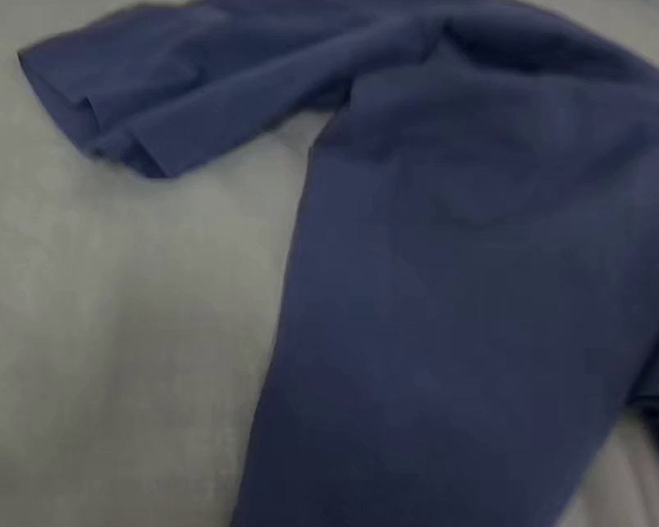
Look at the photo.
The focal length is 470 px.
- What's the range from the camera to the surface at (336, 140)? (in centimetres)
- 18.9 cm.
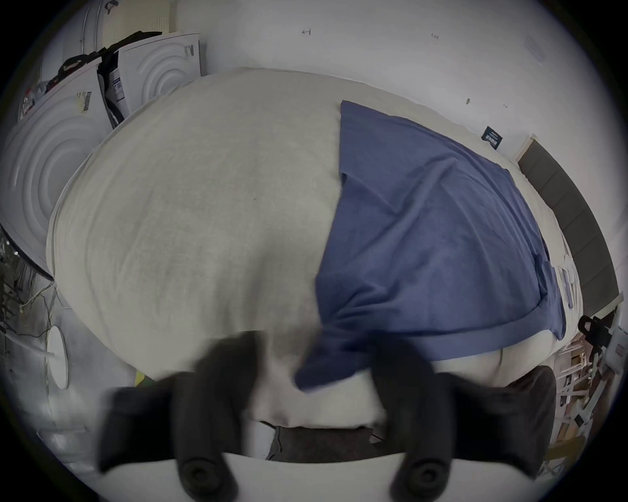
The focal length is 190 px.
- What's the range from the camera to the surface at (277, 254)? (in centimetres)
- 14.4 cm.
